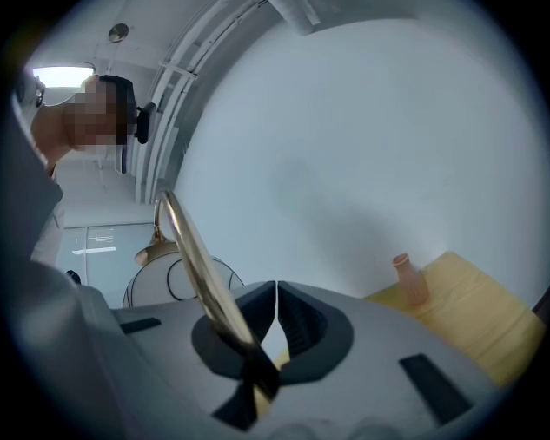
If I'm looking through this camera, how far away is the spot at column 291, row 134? Approximately 20.1 in.
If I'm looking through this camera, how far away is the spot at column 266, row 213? Approximately 24.4 in.
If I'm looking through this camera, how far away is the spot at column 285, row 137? Approximately 20.9 in.
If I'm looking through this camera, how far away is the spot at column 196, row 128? Approximately 45.8 in.
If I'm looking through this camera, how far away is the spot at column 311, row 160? Approximately 18.5 in.
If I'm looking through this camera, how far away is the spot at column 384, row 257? Approximately 13.6 in.
